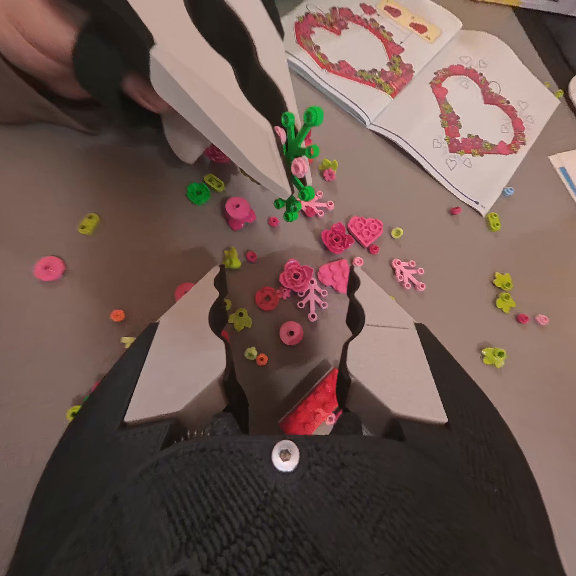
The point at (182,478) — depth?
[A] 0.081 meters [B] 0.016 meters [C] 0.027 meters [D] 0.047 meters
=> D
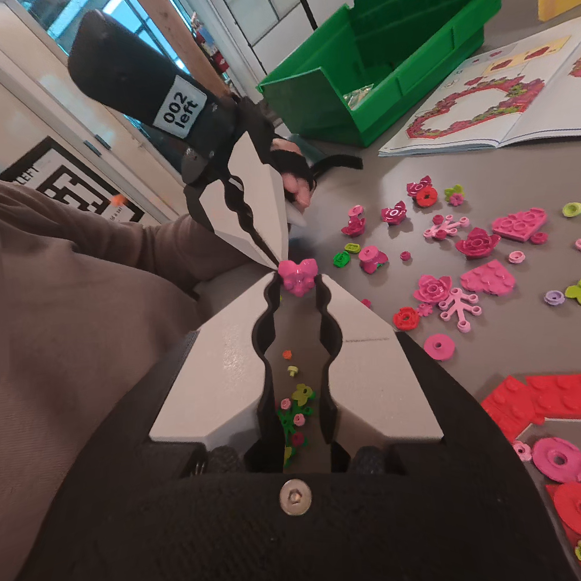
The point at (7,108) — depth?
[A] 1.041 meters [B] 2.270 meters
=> B
